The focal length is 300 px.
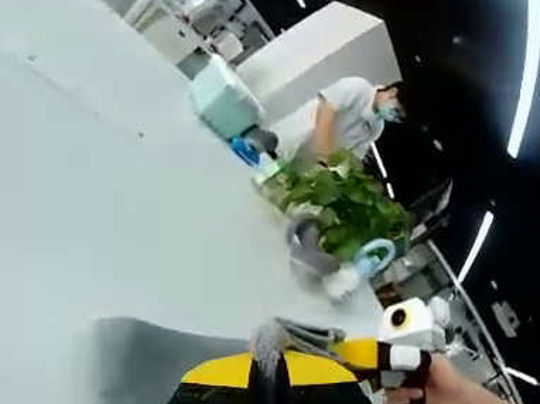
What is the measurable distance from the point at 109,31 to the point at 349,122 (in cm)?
118.8

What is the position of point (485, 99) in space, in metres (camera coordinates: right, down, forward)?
(2.149, -1.068, 2.310)

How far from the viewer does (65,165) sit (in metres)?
0.231

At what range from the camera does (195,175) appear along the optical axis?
492 mm

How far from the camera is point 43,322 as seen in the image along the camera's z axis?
13.1 cm

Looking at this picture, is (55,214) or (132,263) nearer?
(55,214)

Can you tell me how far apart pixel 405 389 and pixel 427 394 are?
0.043 m

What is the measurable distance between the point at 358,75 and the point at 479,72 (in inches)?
59.27

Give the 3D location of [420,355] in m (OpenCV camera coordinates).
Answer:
(0.146, 0.148, 0.237)

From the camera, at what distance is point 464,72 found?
237.2cm

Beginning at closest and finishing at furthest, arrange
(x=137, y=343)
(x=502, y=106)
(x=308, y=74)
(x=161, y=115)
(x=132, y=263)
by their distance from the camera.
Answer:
(x=137, y=343), (x=132, y=263), (x=161, y=115), (x=502, y=106), (x=308, y=74)

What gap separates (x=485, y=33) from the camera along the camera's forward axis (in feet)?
5.683

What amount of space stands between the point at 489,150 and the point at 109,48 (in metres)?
3.637

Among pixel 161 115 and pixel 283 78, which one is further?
pixel 283 78

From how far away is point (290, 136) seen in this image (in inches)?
58.58

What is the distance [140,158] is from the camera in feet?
1.196

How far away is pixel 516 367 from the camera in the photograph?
3.801m

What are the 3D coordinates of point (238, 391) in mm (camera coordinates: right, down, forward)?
(-10, 56, 76)

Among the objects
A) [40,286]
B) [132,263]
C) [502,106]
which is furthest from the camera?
[502,106]

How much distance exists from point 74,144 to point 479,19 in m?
2.816

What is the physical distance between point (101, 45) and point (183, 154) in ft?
0.938

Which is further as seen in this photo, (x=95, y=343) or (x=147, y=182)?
(x=147, y=182)

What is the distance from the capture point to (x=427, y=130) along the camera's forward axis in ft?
12.679
